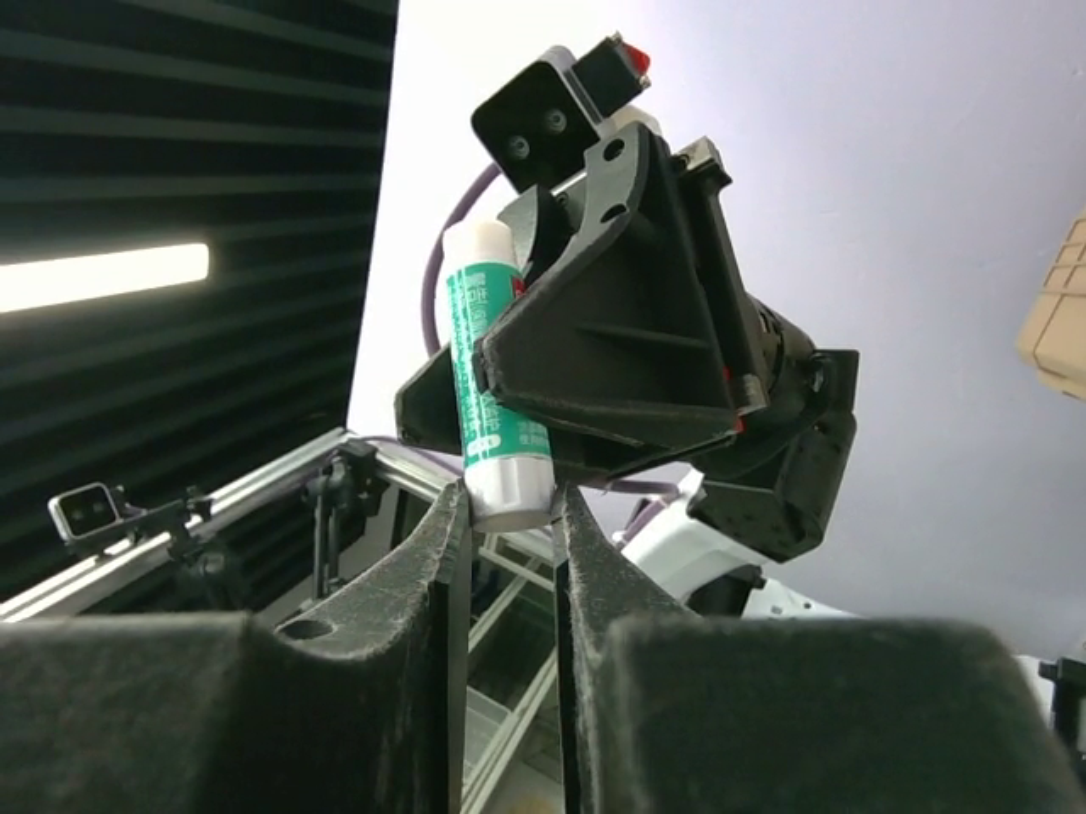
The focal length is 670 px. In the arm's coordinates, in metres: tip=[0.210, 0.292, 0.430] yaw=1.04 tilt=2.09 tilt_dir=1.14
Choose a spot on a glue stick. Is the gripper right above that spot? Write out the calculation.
Glue stick: at (506, 448)
Going straight down, the gripper lands at: (545, 510)
Error right in the image ≈ 0.002 m
Error up in the image ≈ -0.014 m, after correcting for the viewing angle (in raw pixels, the point is above the landing spot)
Image right, in the arm's axes = (cos(yaw), sin(yaw)) = (cos(1.04), sin(1.04)) = (0.506, 0.862)
Image up, in the arm's axes = (-sin(yaw), cos(yaw)) = (-0.862, 0.506)
Move = error right * image right + error up * image up = 0.002 * (0.506, 0.862) + (-0.014) * (-0.862, 0.506) = (0.013, -0.005) m
Target = tip + move = (0.210, 0.292) + (0.013, -0.005) = (0.223, 0.287) m
Length of the move = sqrt(0.013^2 + (-0.005)^2) = 0.014 m
Lined up (within 0.02 m)? 0.014 < 0.02, so yes
